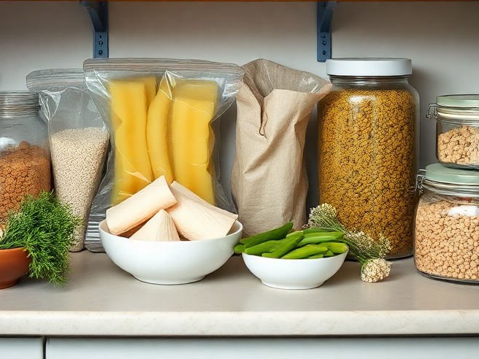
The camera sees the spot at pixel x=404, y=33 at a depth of 174 centimeters.
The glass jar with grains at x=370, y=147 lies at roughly 157 centimeters from the camera.
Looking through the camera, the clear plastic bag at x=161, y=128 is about 163 centimeters away.
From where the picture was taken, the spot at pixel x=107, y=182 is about 164 centimeters away.
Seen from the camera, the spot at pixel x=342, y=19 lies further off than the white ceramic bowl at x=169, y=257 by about 27 centimeters.
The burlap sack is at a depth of 161 centimeters.
